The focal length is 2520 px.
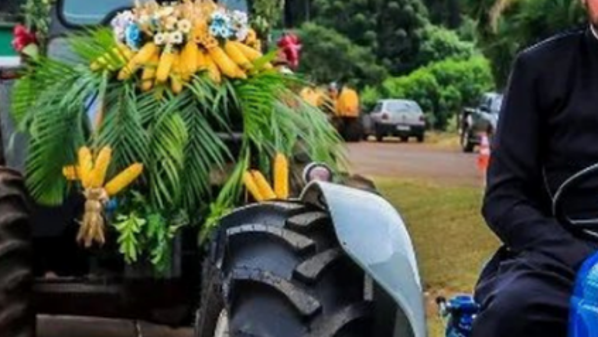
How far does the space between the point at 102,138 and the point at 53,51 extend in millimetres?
2204

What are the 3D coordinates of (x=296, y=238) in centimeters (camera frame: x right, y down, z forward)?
(-1, 21, 761)

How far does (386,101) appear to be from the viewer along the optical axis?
2803 inches

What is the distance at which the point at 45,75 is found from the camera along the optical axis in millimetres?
13707

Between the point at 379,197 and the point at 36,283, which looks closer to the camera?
the point at 379,197

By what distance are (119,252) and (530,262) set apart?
6.88 m

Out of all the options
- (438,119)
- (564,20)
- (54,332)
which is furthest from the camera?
(438,119)

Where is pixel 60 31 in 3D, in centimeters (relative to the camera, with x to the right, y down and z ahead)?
(-144, -82, 1534)

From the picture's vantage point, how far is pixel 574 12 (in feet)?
141

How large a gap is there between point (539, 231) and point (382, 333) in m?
0.77

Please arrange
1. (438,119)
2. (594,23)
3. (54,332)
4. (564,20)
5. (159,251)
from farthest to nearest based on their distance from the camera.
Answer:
1. (438,119)
2. (564,20)
3. (54,332)
4. (159,251)
5. (594,23)

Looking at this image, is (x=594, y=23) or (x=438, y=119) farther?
(x=438, y=119)

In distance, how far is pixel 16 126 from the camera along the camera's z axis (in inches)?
578

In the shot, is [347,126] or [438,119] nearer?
[347,126]

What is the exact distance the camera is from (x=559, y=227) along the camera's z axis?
22.6ft

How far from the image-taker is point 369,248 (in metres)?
7.14

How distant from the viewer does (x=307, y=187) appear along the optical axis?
8.13 metres

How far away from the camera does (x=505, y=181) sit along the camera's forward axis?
7.14m

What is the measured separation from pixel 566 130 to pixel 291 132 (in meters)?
6.06

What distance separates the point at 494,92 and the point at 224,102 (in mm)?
52875

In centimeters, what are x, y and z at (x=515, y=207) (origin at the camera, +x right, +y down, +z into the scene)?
(60, 11, 705)

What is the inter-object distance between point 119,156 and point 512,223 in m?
6.26

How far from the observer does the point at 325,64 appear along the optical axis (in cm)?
7470
